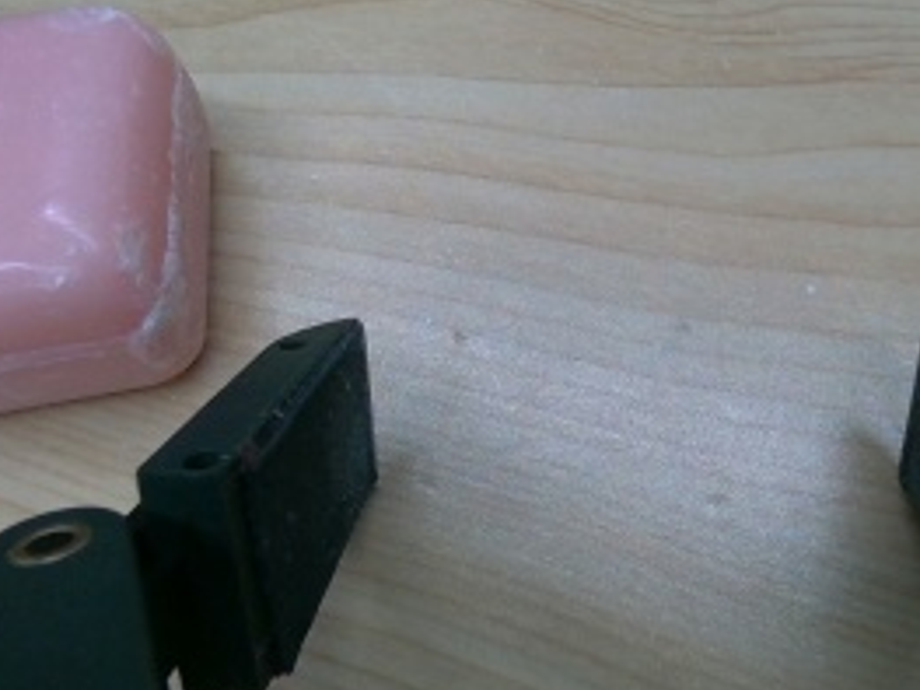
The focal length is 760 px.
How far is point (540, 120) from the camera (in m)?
0.134
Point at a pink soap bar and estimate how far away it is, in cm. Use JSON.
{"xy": [22, 166], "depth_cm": 9.3}
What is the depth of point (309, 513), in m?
0.073
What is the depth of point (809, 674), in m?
0.093
